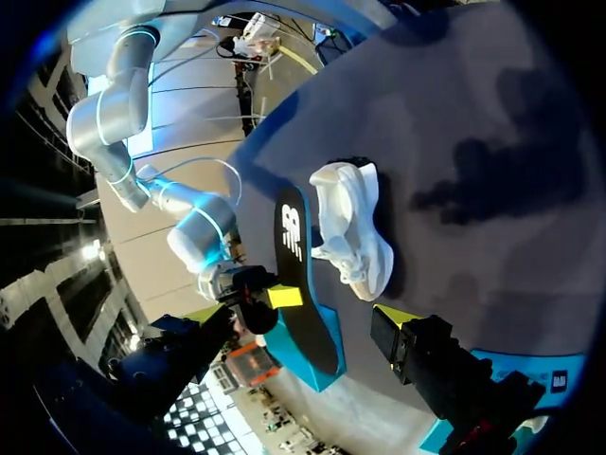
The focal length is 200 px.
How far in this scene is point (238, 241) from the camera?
6.236ft

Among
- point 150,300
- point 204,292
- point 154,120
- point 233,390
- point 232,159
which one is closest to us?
point 204,292

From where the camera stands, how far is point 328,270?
549mm

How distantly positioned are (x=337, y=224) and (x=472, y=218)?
0.853 feet

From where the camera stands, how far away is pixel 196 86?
5.481 ft

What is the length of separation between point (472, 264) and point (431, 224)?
10.6 centimetres

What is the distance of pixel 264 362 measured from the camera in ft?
10.333

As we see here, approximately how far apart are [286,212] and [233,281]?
13.9cm

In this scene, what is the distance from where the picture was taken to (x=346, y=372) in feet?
2.011

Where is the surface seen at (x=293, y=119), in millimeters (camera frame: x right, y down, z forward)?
(-22, -307, 486)

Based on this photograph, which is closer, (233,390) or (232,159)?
(232,159)

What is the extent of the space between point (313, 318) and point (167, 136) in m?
2.258

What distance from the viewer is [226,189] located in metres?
2.085

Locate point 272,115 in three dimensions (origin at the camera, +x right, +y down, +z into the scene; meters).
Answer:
(-0.092, -0.372, 0.554)

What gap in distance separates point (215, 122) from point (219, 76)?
73.6 cm

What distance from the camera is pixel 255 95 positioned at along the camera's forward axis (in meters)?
1.925

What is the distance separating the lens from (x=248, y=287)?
0.273 m

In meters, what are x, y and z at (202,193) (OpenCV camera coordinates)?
(-0.245, -0.095, 0.447)

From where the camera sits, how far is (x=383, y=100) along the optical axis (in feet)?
0.929

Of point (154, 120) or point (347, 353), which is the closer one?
point (347, 353)

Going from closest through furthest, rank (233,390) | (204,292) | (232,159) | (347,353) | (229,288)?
(229,288), (204,292), (347,353), (232,159), (233,390)

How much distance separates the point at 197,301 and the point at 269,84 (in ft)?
8.740

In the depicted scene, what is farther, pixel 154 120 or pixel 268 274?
pixel 154 120
